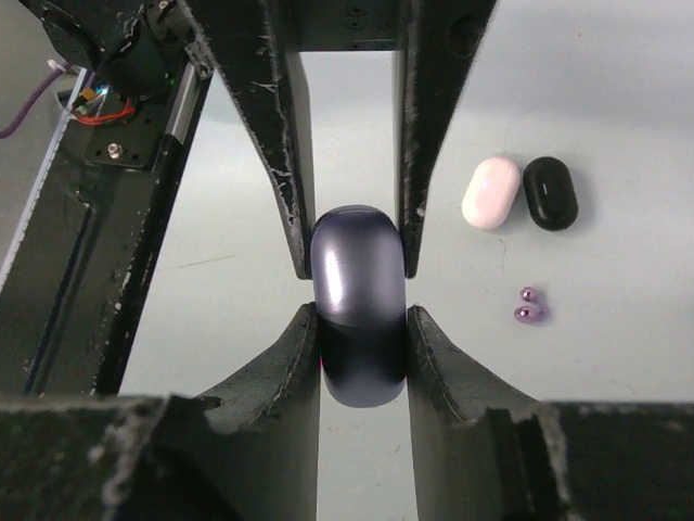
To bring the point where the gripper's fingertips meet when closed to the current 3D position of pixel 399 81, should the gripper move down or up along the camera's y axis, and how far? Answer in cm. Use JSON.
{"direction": "up", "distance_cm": 6.2}

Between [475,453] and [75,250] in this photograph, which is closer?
[475,453]

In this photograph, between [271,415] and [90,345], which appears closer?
[271,415]

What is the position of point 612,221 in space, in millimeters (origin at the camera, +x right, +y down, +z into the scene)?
(229, -33, 390)

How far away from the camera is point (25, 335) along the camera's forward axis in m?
0.43

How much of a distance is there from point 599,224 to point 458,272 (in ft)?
0.42

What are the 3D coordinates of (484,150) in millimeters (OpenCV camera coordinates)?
(127, -101, 425)

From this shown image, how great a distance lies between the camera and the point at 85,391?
40.9cm

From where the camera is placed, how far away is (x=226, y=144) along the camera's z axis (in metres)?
0.46

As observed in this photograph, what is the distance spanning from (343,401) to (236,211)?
0.33m

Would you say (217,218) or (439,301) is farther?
(217,218)

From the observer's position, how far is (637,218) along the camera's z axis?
15.26 inches

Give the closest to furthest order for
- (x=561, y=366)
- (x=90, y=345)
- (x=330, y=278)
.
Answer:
(x=330, y=278), (x=561, y=366), (x=90, y=345)

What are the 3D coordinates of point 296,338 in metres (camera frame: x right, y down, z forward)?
(-0.012, 0.019, 0.113)

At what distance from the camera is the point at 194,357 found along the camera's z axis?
1.336 ft

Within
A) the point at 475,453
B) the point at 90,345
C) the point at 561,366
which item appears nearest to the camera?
the point at 475,453

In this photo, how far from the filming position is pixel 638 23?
1.447 feet

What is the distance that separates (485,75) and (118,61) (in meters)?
0.34

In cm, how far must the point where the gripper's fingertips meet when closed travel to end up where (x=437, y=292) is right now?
25.4

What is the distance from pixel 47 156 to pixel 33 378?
0.22 metres

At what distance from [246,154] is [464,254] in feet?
0.75

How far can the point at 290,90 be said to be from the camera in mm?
117

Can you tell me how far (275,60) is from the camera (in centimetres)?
10.9

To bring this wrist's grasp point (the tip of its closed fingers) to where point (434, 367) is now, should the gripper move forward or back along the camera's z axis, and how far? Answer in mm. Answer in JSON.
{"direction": "back", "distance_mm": 56}

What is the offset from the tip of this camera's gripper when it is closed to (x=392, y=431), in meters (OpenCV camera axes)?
(0.029, 0.118, 0.218)

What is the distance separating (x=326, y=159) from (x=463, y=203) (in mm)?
136

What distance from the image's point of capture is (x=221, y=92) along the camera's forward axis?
483 millimetres
